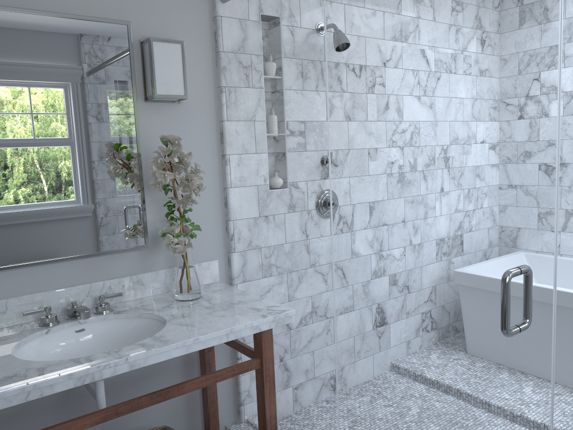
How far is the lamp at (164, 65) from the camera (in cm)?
218.9
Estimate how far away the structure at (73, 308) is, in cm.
199.0
